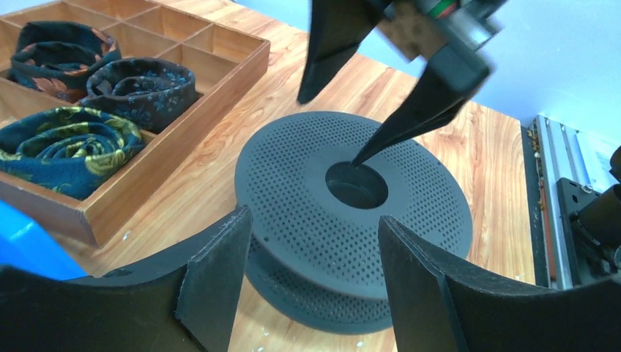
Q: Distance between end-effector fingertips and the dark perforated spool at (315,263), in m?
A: About 0.071 metres straight-line.
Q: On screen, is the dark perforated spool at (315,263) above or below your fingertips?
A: In the shot, the dark perforated spool at (315,263) is below the fingertips.
